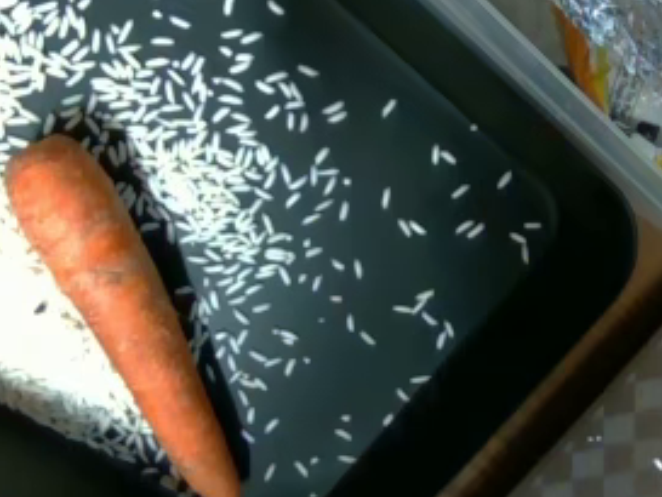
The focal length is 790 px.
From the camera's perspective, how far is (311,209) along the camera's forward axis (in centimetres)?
25.8

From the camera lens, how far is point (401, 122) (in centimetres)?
25.3

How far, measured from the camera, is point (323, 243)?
0.857 feet

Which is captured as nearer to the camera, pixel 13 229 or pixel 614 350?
pixel 13 229

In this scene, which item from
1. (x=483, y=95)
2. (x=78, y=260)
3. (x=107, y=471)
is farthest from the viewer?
(x=107, y=471)

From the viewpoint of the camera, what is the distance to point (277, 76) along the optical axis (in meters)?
0.245

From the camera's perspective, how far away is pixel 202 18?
0.783ft

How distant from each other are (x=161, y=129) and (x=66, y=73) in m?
0.031

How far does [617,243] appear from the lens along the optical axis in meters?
0.250

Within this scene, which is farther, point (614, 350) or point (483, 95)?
point (614, 350)

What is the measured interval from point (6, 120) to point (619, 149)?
17.6 centimetres

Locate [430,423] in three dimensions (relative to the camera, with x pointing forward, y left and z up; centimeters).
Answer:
(27.6, -3.6, -6.2)

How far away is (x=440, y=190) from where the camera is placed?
0.261 m

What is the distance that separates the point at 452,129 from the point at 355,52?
40 mm

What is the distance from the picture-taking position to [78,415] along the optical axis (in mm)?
268

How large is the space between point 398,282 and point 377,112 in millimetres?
58

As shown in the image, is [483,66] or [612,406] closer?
[483,66]

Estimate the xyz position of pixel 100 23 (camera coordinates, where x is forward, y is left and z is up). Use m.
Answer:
(0.236, 0.067, 0.066)

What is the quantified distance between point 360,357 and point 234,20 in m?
0.118

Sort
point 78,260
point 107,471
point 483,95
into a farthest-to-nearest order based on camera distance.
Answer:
1. point 107,471
2. point 483,95
3. point 78,260

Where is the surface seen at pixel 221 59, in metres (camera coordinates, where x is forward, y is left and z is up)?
(0.242, 0.033, 0.057)

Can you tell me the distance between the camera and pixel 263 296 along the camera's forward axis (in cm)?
26.4

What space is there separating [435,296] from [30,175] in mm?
133
